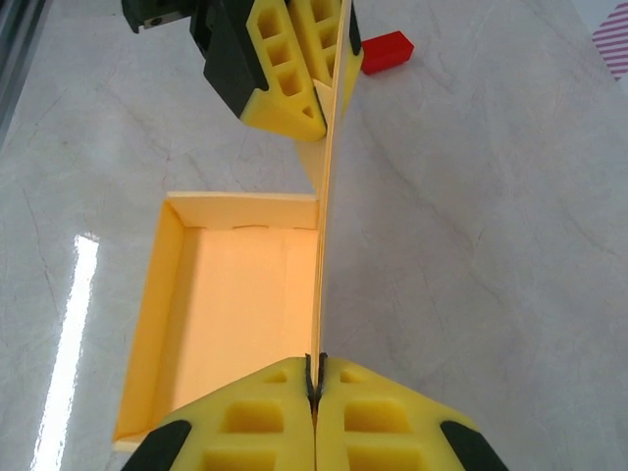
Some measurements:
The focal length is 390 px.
how much do i slide the jaws over and up or down so they're lined up on the small red block at pixel (387, 51)
(Unit: metres) Digits only. Use signs: + is left and down.
[-0.09, -0.07]
Distance the end effector must still advance to draw level with the small red block at pixel (387, 51)? (Unit: metres) Digits only.
0.42
